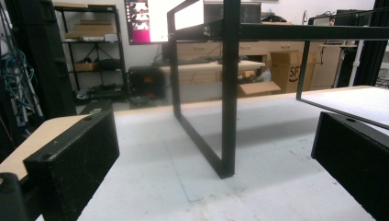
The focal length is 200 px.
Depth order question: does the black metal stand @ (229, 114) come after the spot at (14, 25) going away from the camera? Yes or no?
No
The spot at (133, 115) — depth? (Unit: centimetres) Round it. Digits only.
40
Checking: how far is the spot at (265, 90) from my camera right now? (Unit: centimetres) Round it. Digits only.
234
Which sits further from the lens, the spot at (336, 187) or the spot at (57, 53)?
spot at (57, 53)
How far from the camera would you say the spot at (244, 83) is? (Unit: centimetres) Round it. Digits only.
260
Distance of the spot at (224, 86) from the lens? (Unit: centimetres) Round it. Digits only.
18
